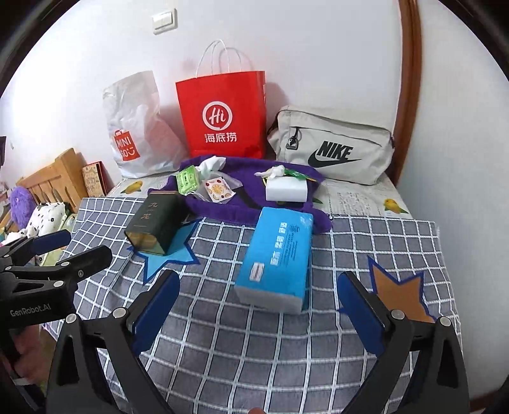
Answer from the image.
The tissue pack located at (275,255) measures 0.088 meters across.
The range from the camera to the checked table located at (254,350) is 0.212 meters.
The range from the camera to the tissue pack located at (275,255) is 0.258 meters.
